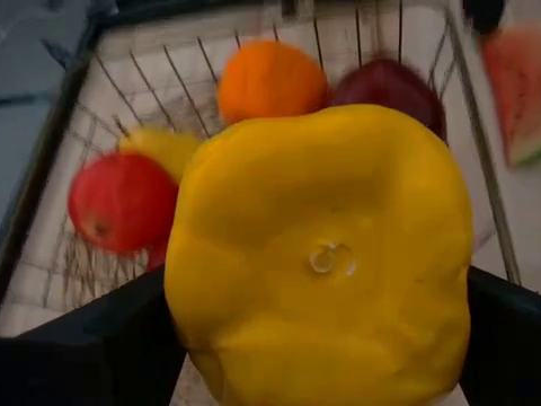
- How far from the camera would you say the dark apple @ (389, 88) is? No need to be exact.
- Roughly 0.21 meters.
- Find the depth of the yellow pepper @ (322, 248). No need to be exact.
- Roughly 0.08 meters.
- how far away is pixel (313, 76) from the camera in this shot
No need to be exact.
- Roughly 0.23 meters.
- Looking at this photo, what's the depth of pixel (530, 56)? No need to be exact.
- Roughly 0.32 meters.
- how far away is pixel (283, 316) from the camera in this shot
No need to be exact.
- Roughly 0.08 meters.
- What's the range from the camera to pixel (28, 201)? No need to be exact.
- Roughly 0.42 meters.
